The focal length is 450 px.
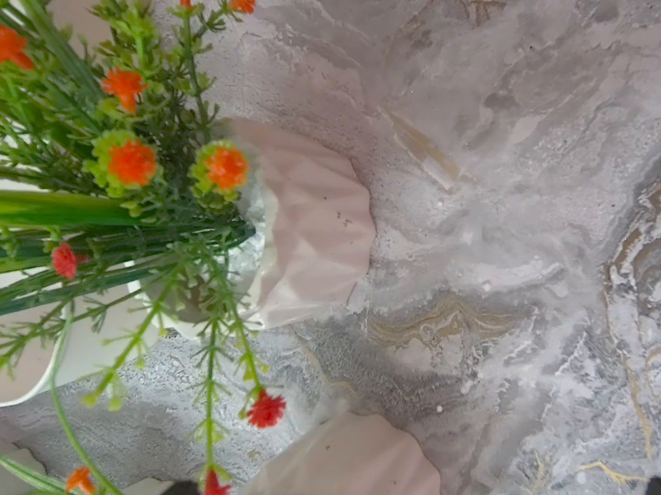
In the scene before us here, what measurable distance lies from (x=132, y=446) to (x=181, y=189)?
248 mm

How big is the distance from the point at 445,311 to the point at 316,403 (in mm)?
91

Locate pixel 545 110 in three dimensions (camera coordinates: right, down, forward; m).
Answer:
(0.099, -0.059, 0.195)

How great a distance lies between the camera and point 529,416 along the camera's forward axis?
20.1 centimetres

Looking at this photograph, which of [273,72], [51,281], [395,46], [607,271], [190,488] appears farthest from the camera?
[273,72]

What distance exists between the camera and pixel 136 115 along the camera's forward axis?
4.90 inches

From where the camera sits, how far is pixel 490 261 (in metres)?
0.209

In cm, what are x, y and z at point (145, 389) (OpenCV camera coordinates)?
(-11.6, 8.7, 32.6)

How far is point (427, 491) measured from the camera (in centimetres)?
20.9

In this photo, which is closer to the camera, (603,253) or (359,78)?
(603,253)

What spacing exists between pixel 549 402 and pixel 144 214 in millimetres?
179

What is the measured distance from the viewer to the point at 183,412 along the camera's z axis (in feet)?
1.019

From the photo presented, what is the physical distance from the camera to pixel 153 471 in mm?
324

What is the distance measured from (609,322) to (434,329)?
0.082 meters

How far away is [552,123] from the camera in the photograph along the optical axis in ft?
0.635

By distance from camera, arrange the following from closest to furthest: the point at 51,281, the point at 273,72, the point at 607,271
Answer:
the point at 51,281 → the point at 607,271 → the point at 273,72

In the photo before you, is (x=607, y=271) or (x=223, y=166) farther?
(x=607, y=271)

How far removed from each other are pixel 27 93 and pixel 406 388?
186 millimetres

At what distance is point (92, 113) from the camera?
14.5 cm

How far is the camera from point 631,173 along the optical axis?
0.177 metres

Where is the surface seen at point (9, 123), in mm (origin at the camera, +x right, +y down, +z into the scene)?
(-93, -35, 157)

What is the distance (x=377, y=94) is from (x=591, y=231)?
0.410ft
